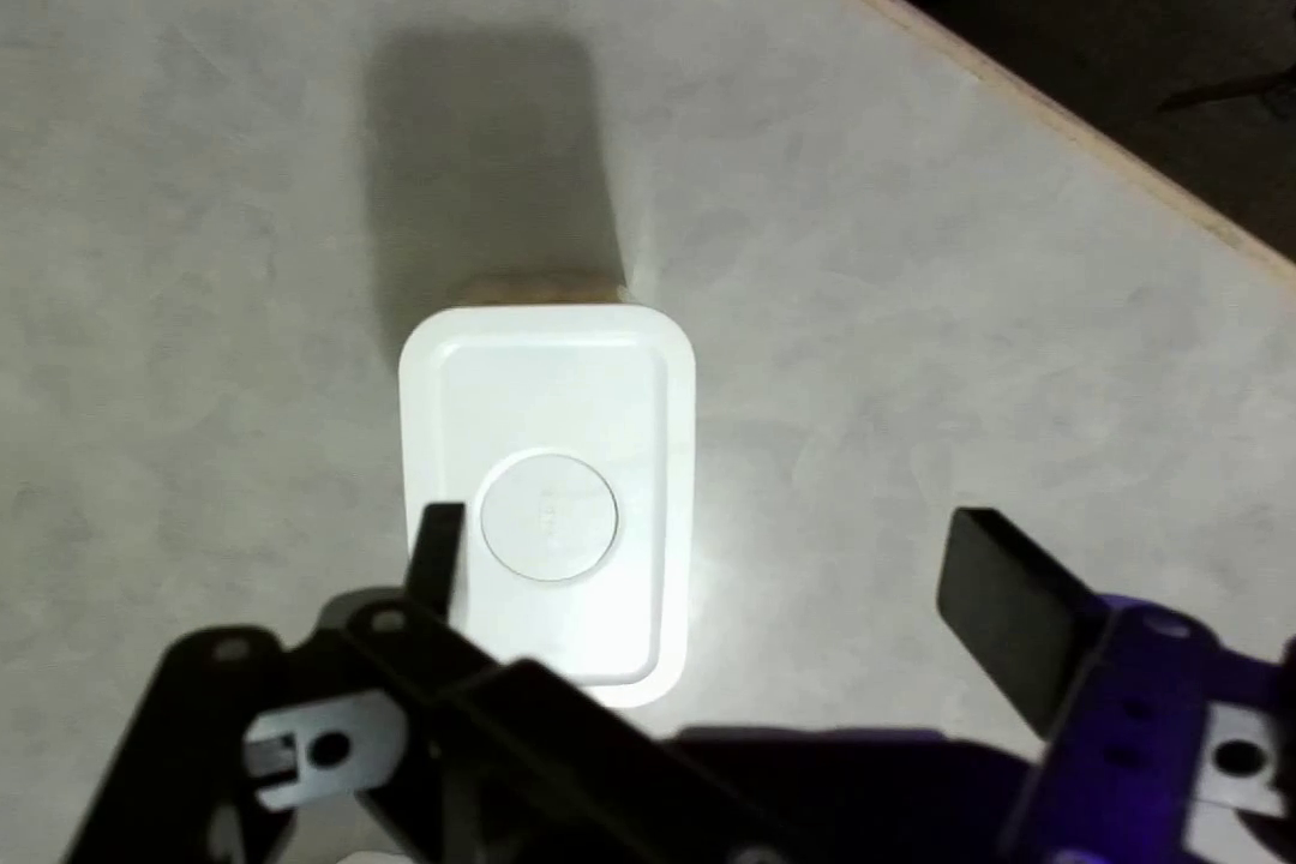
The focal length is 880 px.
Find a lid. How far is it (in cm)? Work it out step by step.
Pixel: (547, 396)
Endpoints: (405, 493), (694, 493)
Size in pixels = 694 − 405 = 289 px
Real size ≈ 10.6 cm
Distance = focal length × real size / size in pixels = 880 × 10.6 / 289 = 32.3 cm
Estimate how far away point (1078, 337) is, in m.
0.469
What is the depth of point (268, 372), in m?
0.480
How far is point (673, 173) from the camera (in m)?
0.447
